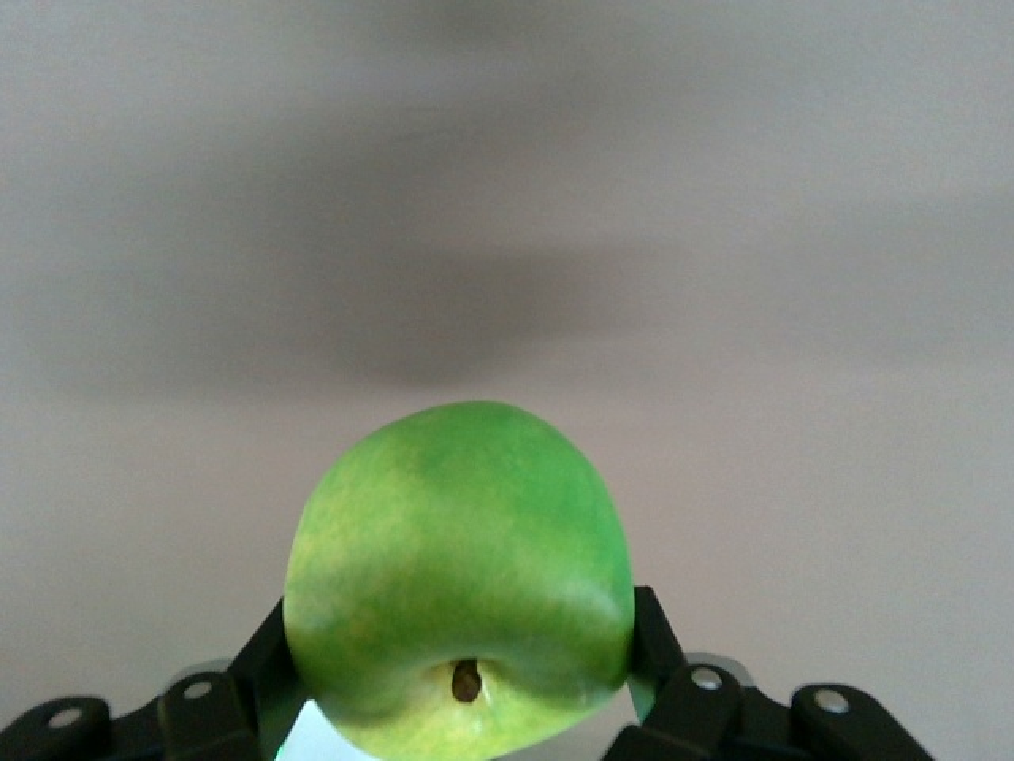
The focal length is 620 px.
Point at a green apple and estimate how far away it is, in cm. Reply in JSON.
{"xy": [460, 606], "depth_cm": 11.3}
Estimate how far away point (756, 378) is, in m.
0.313
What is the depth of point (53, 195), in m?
0.288
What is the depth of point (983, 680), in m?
0.464
